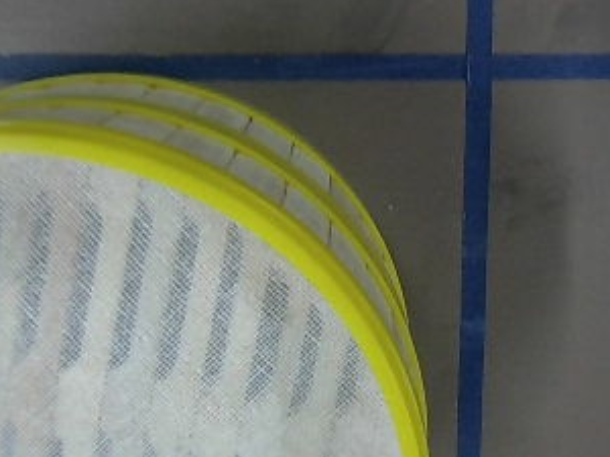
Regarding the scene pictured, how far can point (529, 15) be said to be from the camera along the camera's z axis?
34.2 cm

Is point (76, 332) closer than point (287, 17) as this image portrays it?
Yes

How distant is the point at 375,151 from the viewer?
0.360 meters

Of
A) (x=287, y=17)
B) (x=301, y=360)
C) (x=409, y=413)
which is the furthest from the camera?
(x=287, y=17)

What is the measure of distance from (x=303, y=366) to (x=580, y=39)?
0.532 feet

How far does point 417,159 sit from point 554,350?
3.83 inches

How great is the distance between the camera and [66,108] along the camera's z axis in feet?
0.943

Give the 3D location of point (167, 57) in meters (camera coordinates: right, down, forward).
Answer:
(-0.051, -0.064, 0.355)

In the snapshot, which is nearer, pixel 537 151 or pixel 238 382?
pixel 238 382

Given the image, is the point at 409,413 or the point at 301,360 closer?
the point at 409,413

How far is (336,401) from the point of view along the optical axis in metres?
0.293

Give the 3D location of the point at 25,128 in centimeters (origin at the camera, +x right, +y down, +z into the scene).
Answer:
(-7.0, -2.6, 24.8)

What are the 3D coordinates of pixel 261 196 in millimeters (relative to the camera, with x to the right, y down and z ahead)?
(-11, -9, 250)

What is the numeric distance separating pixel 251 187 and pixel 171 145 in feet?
0.084

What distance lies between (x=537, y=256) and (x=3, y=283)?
0.195 m

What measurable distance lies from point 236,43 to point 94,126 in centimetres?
11.0

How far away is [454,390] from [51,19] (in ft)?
0.695

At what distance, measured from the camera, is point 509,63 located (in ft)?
1.140

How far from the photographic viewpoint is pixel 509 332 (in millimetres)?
377

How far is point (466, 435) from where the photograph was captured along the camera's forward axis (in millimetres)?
390

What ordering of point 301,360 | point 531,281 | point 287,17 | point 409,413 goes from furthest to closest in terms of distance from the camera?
point 531,281 → point 287,17 → point 301,360 → point 409,413

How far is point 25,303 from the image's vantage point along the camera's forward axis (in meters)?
0.292

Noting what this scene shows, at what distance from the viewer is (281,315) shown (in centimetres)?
28.7
